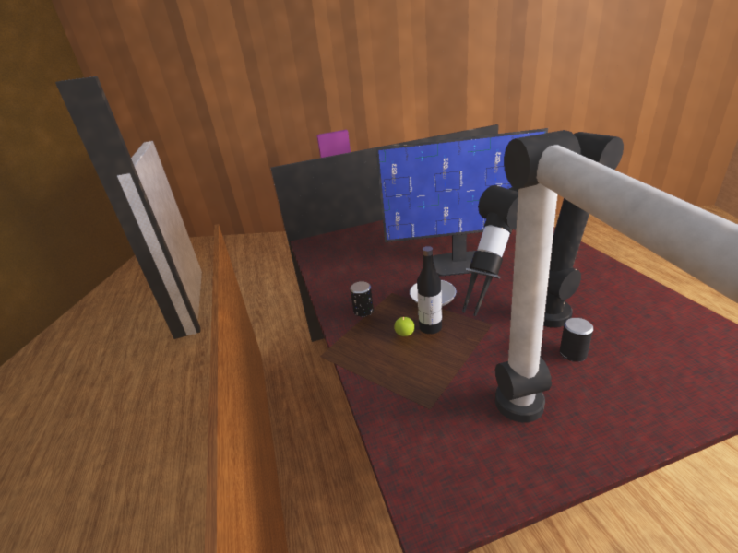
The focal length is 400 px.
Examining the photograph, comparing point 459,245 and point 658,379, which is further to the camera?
point 459,245

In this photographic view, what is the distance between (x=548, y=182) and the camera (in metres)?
0.693

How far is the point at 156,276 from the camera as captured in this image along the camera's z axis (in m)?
2.375

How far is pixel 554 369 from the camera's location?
1.157 meters

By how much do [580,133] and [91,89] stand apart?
2071 millimetres

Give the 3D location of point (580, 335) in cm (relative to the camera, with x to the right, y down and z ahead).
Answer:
(58.4, 16.2, 111.6)

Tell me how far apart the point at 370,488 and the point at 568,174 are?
143.6 centimetres

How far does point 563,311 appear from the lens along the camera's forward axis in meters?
1.315

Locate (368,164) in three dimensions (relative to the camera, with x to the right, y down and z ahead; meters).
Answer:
(-0.002, -0.561, 2.023)

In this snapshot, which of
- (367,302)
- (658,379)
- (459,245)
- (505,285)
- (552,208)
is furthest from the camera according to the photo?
(459,245)

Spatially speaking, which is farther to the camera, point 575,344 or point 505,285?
point 505,285

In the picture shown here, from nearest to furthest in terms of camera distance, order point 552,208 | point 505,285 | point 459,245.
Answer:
point 552,208
point 505,285
point 459,245

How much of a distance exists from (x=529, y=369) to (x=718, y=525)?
110.4 centimetres

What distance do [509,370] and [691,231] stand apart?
1.921 feet

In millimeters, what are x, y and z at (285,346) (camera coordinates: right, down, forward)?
(-501, 418, 2427)

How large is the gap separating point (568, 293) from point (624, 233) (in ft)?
2.473

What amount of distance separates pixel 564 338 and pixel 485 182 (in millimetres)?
657

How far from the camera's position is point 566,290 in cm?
124.4

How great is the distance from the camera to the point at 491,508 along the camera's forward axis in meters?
0.849

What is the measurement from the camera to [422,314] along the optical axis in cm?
131.5

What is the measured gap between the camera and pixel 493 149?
146.3 centimetres

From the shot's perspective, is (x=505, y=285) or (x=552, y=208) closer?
(x=552, y=208)

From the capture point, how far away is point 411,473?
934 millimetres
